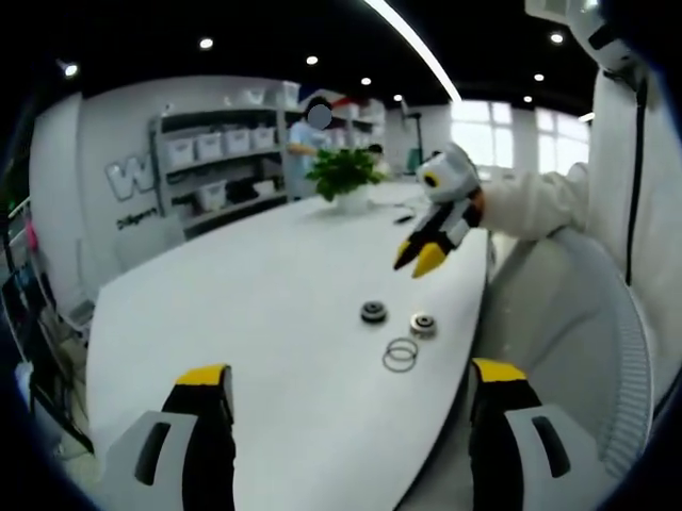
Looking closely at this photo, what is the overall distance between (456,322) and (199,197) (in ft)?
8.361

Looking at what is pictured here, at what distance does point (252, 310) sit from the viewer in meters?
0.404

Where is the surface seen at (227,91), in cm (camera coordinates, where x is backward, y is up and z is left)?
(-207.5, 229.9, 160.1)

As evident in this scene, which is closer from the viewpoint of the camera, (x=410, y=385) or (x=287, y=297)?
(x=410, y=385)

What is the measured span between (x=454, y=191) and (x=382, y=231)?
1.571 ft

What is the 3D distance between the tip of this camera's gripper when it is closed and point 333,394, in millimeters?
158

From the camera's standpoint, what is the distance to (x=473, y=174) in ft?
0.876

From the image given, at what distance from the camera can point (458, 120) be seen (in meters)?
3.933

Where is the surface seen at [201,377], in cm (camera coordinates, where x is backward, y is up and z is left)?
(-7.8, -5.3, 6.6)

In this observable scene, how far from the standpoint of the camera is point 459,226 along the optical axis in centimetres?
26.3

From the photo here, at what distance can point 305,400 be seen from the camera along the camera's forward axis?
0.750 ft

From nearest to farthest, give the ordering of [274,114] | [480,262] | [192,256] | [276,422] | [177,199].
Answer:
[276,422] → [480,262] → [192,256] → [177,199] → [274,114]

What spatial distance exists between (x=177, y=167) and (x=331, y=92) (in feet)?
10.642

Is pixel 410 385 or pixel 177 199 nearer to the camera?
pixel 410 385

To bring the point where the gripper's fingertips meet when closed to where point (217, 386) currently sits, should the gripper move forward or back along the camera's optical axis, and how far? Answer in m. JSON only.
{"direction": "back", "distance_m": 0.042}

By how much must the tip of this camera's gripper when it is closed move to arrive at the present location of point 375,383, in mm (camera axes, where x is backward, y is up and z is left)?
(-130, -90, -32)

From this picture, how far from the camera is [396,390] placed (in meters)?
0.234

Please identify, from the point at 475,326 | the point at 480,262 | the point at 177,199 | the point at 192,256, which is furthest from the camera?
the point at 177,199

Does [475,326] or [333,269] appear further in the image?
[333,269]

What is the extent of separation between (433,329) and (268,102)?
3.007 m

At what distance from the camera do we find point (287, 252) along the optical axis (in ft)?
2.153

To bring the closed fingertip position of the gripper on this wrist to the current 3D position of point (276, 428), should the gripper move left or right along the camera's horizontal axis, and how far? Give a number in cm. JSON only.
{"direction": "left", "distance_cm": 8.1}

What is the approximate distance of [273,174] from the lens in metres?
2.925

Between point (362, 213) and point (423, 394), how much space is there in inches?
34.07

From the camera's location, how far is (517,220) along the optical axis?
0.274 m

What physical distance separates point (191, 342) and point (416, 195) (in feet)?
4.500

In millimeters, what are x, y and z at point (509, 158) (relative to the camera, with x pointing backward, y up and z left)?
(-3544, 2228, -3507)
